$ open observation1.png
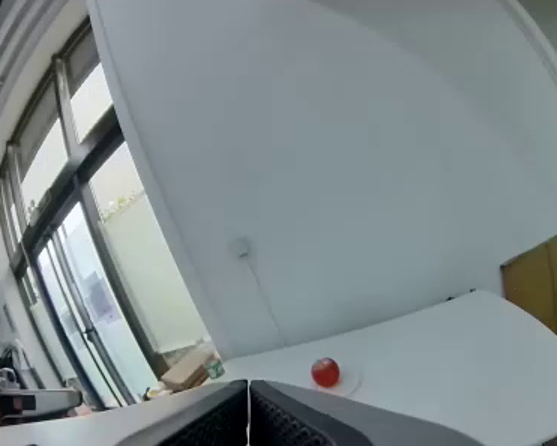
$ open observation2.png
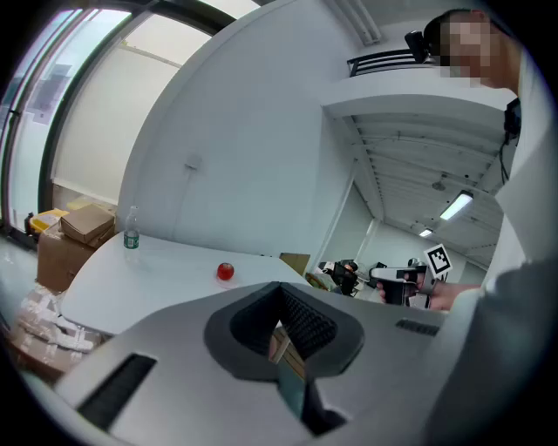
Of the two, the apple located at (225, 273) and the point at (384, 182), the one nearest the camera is the apple located at (225, 273).
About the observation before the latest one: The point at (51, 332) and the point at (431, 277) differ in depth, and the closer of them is the point at (431, 277).
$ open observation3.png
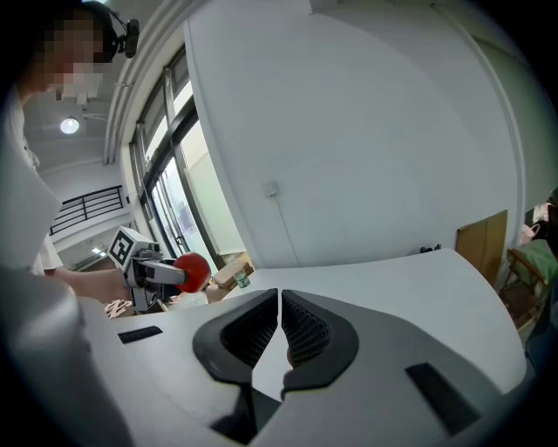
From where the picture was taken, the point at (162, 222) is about 206 cm away.
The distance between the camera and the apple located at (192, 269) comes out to 20 cm.
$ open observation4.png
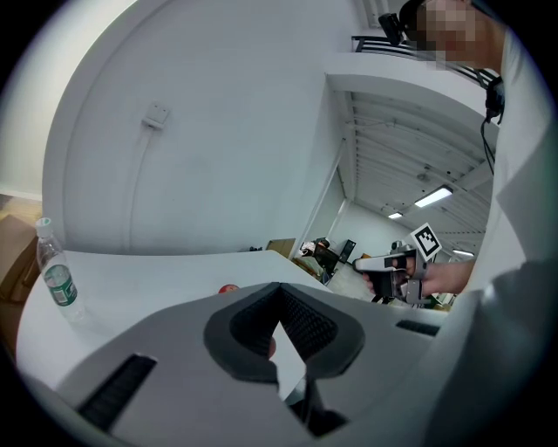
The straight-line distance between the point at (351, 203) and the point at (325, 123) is 462 cm.
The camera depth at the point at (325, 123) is 113 cm.
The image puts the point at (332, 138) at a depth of 141 cm.
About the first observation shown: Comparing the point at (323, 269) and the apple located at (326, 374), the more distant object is the point at (323, 269).
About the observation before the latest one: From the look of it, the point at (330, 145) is 58 cm from the camera.
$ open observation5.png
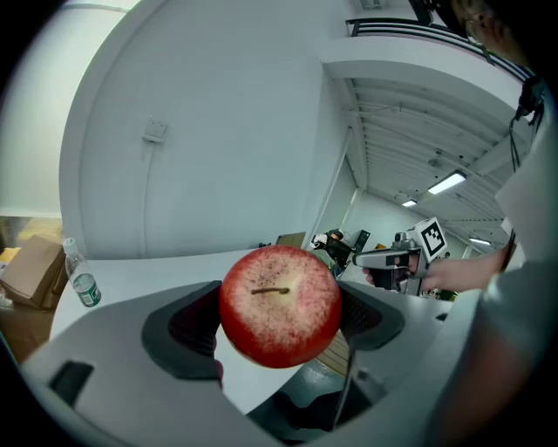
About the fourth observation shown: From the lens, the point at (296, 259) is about 162 cm away.
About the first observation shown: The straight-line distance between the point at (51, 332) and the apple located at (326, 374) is 334 cm.
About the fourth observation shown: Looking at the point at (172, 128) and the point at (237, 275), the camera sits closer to the point at (172, 128).
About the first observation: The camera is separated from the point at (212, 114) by 104 cm.
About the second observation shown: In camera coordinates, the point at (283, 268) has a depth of 97 cm.
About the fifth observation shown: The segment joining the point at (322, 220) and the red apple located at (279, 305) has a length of 302 cm.
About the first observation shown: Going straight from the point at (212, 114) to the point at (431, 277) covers 120 cm.
